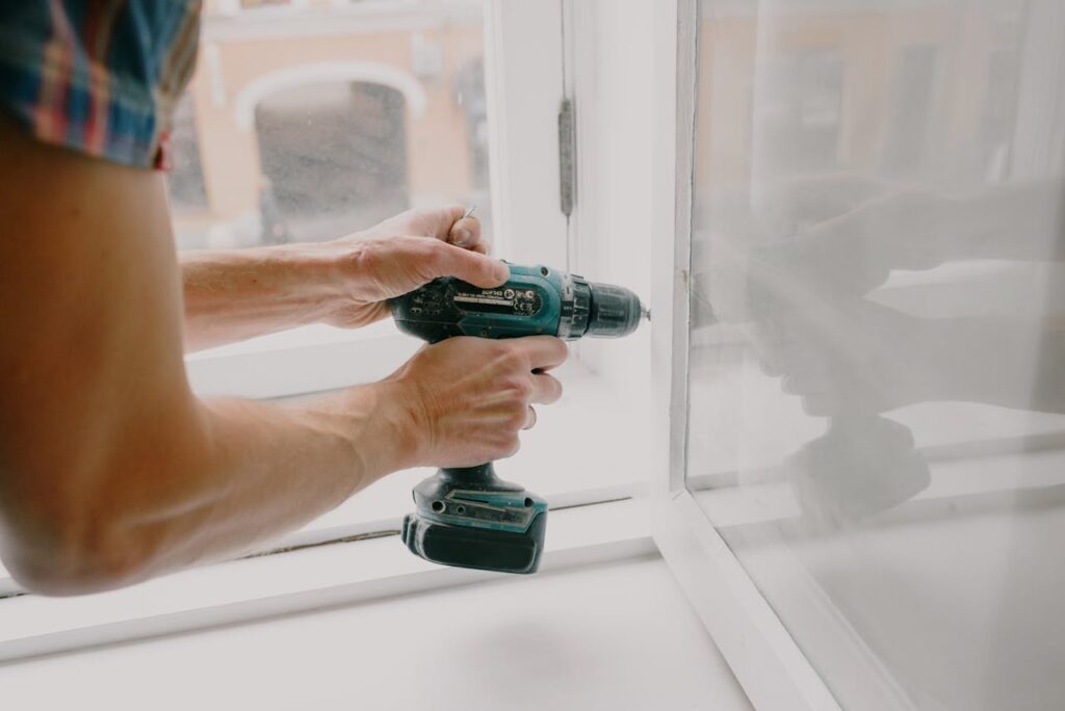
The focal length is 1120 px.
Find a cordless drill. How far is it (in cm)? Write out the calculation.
Location: (476, 491)
Opposite edges: (459, 565), (534, 267)
Apparent span = √((534 − 459)² + (565 − 267)²) = 307 px
Physical span ≈ 21.9 cm
Depth = focal length × physical span ÷ apparent span = 1120 × 21.9 ÷ 307 = 79.9 cm
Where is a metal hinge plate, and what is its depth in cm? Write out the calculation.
Location: (567, 158)
Opposite edges: (566, 99), (568, 216)
Apparent span = √((568 − 566)² + (216 − 99)²) = 117 px
Physical span ≈ 11.1 cm
Depth = focal length × physical span ÷ apparent span = 1120 × 11.1 ÷ 117 = 106.3 cm
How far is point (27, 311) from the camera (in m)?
0.50
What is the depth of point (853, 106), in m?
0.59
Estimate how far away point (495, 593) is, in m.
0.87
